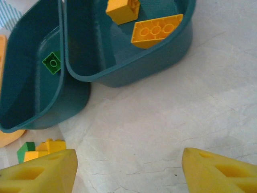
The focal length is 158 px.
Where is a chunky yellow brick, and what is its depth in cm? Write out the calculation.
Location: (122, 9)
Opposite edges: (106, 12), (138, 12)
Apparent span = 138 - 106 = 32 px
Physical span ≈ 5.0 cm
Depth = focal length × physical span / apparent span = 158 × 5.0 / 32 = 24.7 cm
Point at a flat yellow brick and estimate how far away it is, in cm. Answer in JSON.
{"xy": [156, 29], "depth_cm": 20.0}
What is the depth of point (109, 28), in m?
0.27
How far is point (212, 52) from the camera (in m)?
0.18
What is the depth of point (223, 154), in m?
0.15
